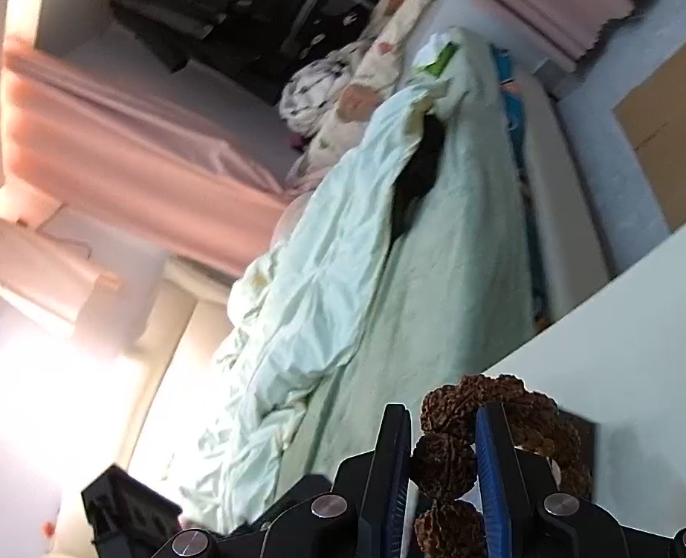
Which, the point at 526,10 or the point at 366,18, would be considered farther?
the point at 366,18

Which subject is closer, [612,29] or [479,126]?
[479,126]

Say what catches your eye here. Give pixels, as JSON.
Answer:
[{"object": "brown bead bracelet", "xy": [445, 466]}]

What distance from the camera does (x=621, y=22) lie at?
3.979 feet

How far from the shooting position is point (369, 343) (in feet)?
2.35

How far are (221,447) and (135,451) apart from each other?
1.00 metres

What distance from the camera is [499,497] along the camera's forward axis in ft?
0.25

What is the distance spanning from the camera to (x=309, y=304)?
94.9 centimetres

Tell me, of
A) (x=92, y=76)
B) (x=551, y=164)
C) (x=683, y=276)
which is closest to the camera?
(x=683, y=276)

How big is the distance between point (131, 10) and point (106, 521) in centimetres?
245.5

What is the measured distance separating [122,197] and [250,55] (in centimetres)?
100.9

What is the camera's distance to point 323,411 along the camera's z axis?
0.76 meters

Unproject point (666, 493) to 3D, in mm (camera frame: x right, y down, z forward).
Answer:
(157, 108, 168)

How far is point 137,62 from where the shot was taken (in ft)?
7.09

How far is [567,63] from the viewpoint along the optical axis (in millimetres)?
1313

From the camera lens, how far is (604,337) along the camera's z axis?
264 mm

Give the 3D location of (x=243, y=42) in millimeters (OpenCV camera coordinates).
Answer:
(-568, -1210, 2126)

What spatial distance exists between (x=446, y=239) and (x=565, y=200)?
0.36 m
